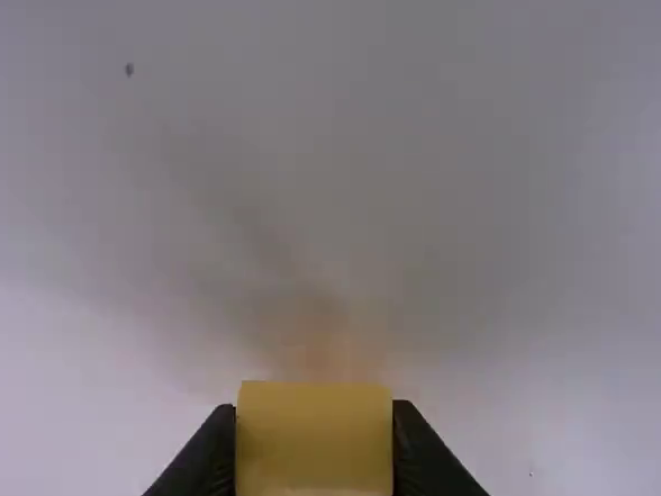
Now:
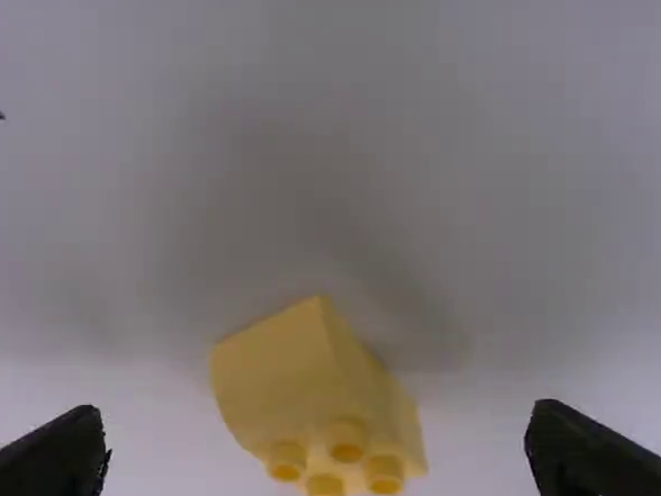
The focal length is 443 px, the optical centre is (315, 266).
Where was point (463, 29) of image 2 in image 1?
[627, 114]
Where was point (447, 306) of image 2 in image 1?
[494, 342]
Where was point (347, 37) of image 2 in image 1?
[522, 89]
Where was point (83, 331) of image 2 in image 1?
[136, 277]
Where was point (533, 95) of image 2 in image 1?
[657, 187]
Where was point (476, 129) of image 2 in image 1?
[593, 202]
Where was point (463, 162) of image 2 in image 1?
[568, 226]
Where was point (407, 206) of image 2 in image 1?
[501, 249]
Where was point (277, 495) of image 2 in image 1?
hidden
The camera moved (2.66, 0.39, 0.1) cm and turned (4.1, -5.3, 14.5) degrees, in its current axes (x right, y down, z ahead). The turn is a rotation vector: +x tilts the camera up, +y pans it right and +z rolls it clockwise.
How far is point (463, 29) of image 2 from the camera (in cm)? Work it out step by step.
In image 1: (627, 114)
Lens distortion: small
Without the rotation = (627, 114) rotated by (-4.1, 5.3, -14.5) degrees = (634, 59)
Parallax in x = 634 - 463 = 171 px
Pixels from centre = 634 - 315 = 319 px
Depth = (focal length * move right - pixels from centre * move ahead) / parallax = (443 * 2.66 - 319 * 0.1) / 171 = (1178.38 - 31.9) / 171 = 1146.48 / 171 = 6.7 cm
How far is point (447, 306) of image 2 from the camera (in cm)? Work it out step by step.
In image 1: (494, 342)
Lens distortion: small
Without the rotation = (494, 342) rotated by (-4.1, 5.3, -14.5) degrees = (564, 323)
Parallax in x = 564 - 447 = 117 px
Pixels from centre = 564 - 315 = 249 px
Depth = (focal length * move right - pixels from centre * move ahead) / parallax = (443 * 2.66 - 249 * 0.1) / 117 = (1178.38 - 24.9) / 117 = 1153.48 / 117 = 9.9 cm
